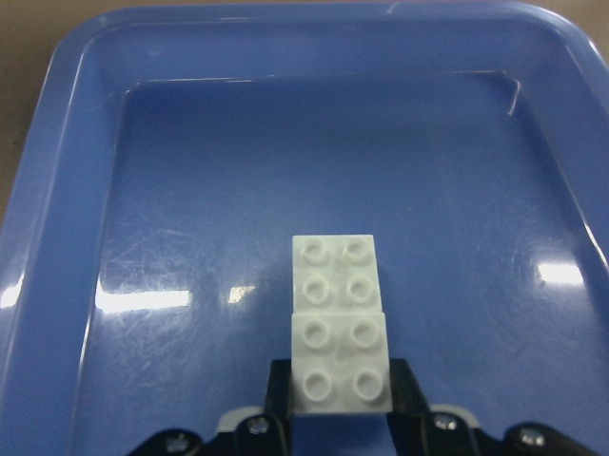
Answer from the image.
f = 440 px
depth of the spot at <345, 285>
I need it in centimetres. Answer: The spot at <345, 285> sits about 16.2 centimetres away.
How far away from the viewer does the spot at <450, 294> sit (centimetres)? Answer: It's 18.4 centimetres away.
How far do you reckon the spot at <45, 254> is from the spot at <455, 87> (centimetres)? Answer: 21.6 centimetres or so.
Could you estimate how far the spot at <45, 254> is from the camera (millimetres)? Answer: 161 millimetres from the camera.
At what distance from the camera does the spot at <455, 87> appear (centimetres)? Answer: Roughly 24.6 centimetres.
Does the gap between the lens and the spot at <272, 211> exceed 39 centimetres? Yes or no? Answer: no
